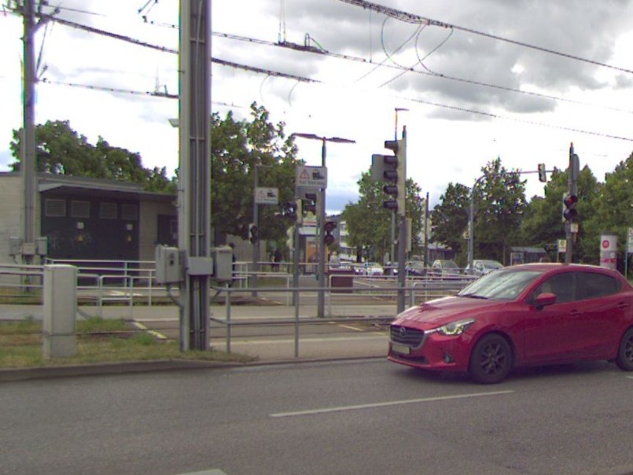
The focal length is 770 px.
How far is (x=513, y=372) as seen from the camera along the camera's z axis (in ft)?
31.8

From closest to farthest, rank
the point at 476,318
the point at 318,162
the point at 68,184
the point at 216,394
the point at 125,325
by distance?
the point at 216,394, the point at 476,318, the point at 125,325, the point at 318,162, the point at 68,184

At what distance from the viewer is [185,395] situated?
8.29 metres

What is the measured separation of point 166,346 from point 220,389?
273cm

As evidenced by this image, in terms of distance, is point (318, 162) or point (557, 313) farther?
point (318, 162)

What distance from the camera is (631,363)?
10.4 m

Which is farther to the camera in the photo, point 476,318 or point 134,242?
point 134,242

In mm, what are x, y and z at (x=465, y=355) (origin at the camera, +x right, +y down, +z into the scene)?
(1929, 1467, 9798)

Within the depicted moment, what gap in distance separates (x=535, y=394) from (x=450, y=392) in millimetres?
975

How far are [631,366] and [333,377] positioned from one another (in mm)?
4358

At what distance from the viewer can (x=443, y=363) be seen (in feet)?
34.2

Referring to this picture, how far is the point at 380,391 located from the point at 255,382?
1462mm

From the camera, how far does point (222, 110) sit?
32.9m

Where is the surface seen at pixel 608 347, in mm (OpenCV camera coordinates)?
(4021, 1450, 10194)

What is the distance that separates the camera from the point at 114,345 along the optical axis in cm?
1170

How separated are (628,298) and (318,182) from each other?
929 centimetres

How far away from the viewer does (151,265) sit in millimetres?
11511

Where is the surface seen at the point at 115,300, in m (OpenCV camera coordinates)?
(-4.95, 1.53, 20.53)

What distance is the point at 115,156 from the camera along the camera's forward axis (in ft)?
203

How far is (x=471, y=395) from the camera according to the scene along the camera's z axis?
26.3ft

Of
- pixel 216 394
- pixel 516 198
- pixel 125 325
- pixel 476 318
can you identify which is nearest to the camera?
pixel 216 394

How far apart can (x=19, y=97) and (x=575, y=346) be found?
18713mm

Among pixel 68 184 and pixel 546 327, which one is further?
pixel 68 184
